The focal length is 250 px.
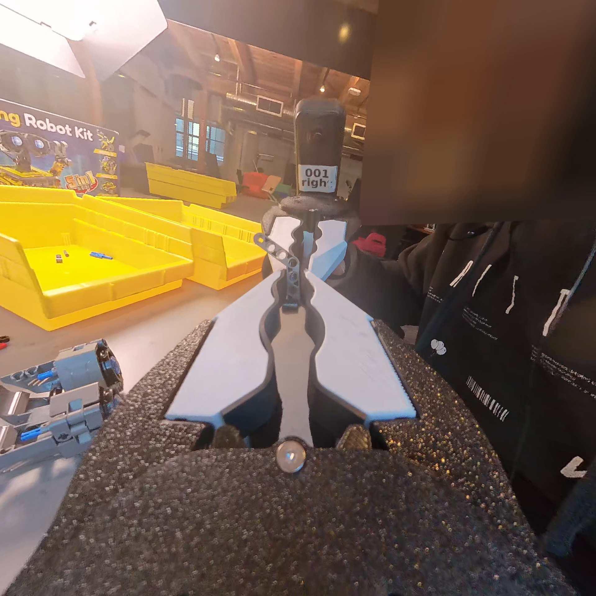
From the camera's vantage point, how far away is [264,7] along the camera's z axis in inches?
111.45

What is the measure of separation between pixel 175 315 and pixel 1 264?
169mm

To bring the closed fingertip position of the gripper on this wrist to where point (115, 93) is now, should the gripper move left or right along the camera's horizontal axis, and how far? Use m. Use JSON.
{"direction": "left", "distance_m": 0.402}

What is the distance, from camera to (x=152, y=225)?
1.403 ft

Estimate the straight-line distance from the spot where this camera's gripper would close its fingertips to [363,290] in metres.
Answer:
0.255

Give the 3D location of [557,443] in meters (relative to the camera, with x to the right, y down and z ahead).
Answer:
(0.170, 0.095, 0.164)

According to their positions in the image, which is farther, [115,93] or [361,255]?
[115,93]

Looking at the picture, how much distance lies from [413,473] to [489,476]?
0.018 m

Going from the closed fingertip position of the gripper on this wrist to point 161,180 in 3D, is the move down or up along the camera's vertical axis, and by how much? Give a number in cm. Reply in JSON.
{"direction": "up", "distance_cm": 41.5}

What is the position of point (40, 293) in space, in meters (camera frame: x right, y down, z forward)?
(-0.245, -0.004, 0.238)

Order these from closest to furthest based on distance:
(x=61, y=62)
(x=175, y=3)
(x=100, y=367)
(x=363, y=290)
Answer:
(x=100, y=367) < (x=363, y=290) < (x=61, y=62) < (x=175, y=3)

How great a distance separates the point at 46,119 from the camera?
448 millimetres

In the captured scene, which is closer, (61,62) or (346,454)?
(346,454)

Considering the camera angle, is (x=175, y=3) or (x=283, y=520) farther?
(x=175, y=3)

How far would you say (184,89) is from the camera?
4297 mm

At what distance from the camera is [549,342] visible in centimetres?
17.9

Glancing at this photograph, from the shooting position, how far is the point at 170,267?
1.219 feet

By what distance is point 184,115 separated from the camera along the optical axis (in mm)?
4415

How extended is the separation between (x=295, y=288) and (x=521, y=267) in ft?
0.690

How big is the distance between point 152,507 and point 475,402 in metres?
0.260

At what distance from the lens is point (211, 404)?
6.6 centimetres

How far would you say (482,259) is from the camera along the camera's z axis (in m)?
0.253

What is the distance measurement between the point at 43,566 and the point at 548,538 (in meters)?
0.248

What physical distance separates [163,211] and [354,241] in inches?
30.63

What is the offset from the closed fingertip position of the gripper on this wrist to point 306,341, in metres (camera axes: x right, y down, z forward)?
(0.013, 0.078, 0.211)

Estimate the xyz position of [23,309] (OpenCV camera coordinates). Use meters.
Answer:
(-0.294, 0.013, 0.268)

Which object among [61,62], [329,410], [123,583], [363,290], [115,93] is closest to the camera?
[123,583]
